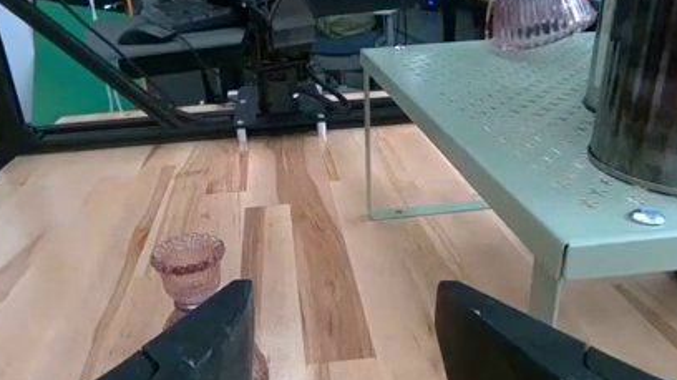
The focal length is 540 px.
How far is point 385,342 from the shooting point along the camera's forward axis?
344mm

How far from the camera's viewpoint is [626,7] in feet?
0.589

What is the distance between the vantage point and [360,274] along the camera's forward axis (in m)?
0.417

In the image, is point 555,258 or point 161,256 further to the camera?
point 161,256

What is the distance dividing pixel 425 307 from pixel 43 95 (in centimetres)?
184.6

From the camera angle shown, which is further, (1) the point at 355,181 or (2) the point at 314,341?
(1) the point at 355,181

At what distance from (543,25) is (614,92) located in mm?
201

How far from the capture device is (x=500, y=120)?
252mm

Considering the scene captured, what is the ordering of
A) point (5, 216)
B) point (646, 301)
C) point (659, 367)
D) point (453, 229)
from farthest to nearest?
point (5, 216) → point (453, 229) → point (646, 301) → point (659, 367)

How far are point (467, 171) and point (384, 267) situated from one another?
21.6 cm

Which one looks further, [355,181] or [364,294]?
[355,181]

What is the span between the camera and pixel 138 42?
1.116 meters

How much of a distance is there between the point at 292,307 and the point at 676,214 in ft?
0.870

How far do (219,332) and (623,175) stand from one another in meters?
0.160

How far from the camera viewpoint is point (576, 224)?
162 mm

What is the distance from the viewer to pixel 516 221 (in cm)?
18.0

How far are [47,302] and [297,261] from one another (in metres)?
0.196

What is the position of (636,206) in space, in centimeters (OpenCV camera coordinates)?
(9.0, 0.5, 17.0)

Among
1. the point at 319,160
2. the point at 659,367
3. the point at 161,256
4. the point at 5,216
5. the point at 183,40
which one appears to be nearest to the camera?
the point at 161,256

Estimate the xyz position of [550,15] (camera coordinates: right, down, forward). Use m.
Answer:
(0.138, -0.114, 0.369)

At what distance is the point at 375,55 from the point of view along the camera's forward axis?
40.3 cm

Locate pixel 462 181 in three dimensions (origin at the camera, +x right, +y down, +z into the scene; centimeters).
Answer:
(12.6, -0.8, 56.7)

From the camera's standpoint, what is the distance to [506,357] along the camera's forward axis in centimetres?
7.8
